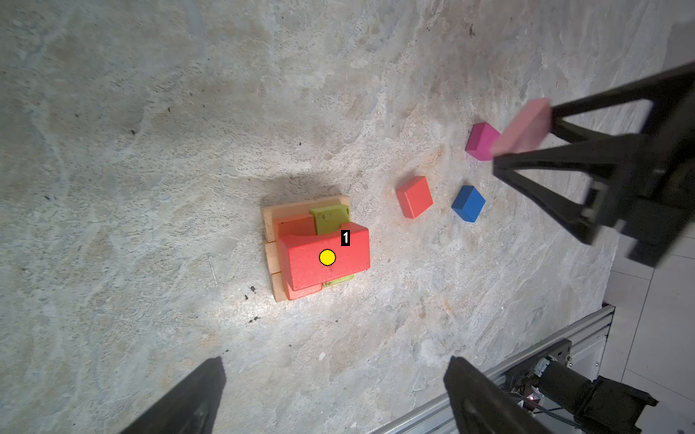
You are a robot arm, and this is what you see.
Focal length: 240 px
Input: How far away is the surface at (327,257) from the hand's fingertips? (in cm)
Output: 7.8 cm.
